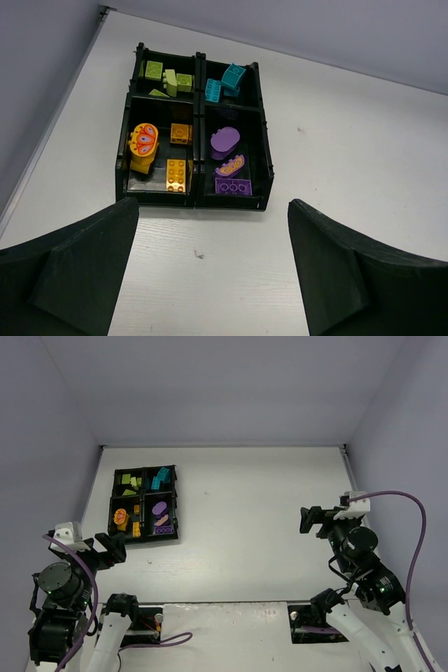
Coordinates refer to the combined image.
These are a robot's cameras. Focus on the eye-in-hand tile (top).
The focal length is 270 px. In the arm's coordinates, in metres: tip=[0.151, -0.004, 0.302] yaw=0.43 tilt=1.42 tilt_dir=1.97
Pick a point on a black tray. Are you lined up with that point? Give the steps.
Black tray: pixel (197, 203)
Going straight down, the gripper lands at: (171, 283)
Error right in the image ≈ 0.027 m
Error up in the image ≈ 0.115 m
Image right, in the arm's axes = (cos(yaw), sin(yaw)) = (cos(0.43), sin(0.43)) = (0.909, 0.417)
Image up, in the arm's axes = (-sin(yaw), cos(yaw)) = (-0.417, 0.909)
Move = error right * image right + error up * image up = 0.027 * (0.909, 0.417) + 0.115 * (-0.417, 0.909) = (-0.023, 0.116) m
New position = tip + move = (0.151, -0.004) + (-0.023, 0.116) = (0.128, 0.112) m
Length of the move = sqrt((-0.023)^2 + 0.116^2) = 0.118 m
Lined up (within 0.02 m)? 0.118 >= 0.02, so no
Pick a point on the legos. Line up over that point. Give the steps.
Legos: pixel (176, 173)
Going straight down, the gripper lands at: (171, 283)
Error right in the image ≈ -0.010 m
Error up in the image ≈ 0.167 m
Image right, in the arm's axes = (cos(yaw), sin(yaw)) = (cos(0.43), sin(0.43)) = (0.909, 0.417)
Image up, in the arm's axes = (-sin(yaw), cos(yaw)) = (-0.417, 0.909)
Move = error right * image right + error up * image up = -0.010 * (0.909, 0.417) + 0.167 * (-0.417, 0.909) = (-0.079, 0.148) m
New position = tip + move = (0.151, -0.004) + (-0.079, 0.148) = (0.072, 0.144) m
Length of the move = sqrt((-0.079)^2 + 0.148^2) = 0.168 m
Already lined up (within 0.02 m)? 0.168 >= 0.02, so no
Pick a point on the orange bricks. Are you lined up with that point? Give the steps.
Orange bricks: pixel (180, 133)
Going straight down, the gripper lands at: (171, 283)
Error right in the image ≈ -0.010 m, after correcting for the viewing angle (in raw pixels, the point is right of the landing spot)
Error up in the image ≈ 0.253 m
Image right, in the arm's axes = (cos(yaw), sin(yaw)) = (cos(0.43), sin(0.43)) = (0.909, 0.417)
Image up, in the arm's axes = (-sin(yaw), cos(yaw)) = (-0.417, 0.909)
Move = error right * image right + error up * image up = -0.010 * (0.909, 0.417) + 0.253 * (-0.417, 0.909) = (-0.115, 0.226) m
New position = tip + move = (0.151, -0.004) + (-0.115, 0.226) = (0.036, 0.222) m
Length of the move = sqrt((-0.115)^2 + 0.226^2) = 0.254 m
Lined up (within 0.02 m)? 0.254 >= 0.02, so no
